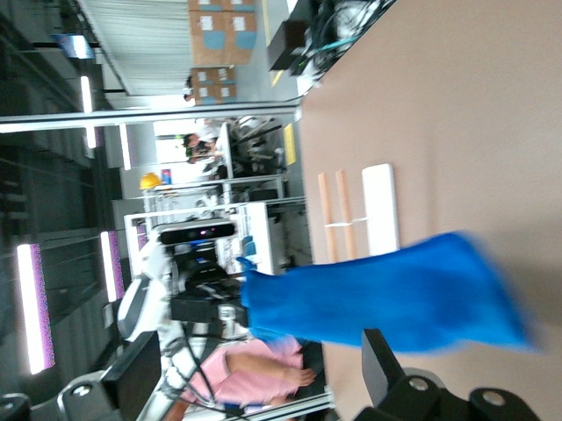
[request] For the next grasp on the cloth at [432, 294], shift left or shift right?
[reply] right
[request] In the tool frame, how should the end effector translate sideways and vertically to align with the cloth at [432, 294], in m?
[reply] right 0.167 m / down 0.047 m
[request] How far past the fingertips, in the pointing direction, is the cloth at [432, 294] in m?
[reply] 0.180 m
